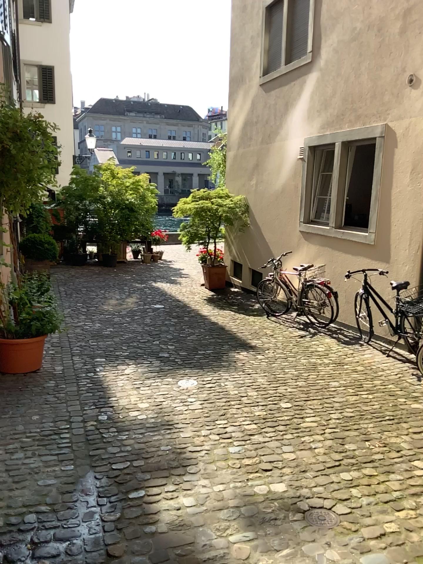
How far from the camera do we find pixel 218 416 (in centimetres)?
378

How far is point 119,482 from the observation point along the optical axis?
282 cm

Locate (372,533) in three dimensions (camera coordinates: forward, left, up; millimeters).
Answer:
(2402, -818, -1293)

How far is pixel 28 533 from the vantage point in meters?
2.35

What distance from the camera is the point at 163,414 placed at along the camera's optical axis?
3799 mm

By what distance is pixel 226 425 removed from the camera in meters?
3.63

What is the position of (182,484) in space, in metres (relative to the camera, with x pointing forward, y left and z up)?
(2.81, 0.18, -1.22)

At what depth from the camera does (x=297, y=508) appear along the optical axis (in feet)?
8.56

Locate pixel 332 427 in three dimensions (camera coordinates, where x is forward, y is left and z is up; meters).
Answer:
(3.61, -0.93, -1.13)

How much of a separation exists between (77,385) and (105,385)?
260 mm

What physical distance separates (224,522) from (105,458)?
98 cm

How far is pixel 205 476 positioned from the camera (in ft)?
9.55

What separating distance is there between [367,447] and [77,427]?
2.12 m

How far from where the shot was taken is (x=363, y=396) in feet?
13.9

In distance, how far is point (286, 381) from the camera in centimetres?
460
